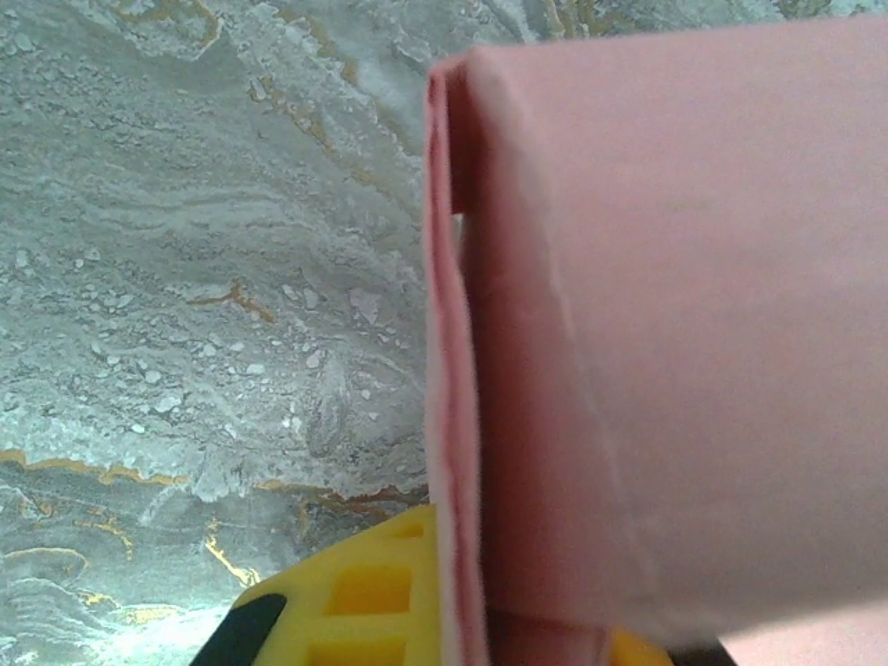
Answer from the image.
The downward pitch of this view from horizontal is 66 deg.
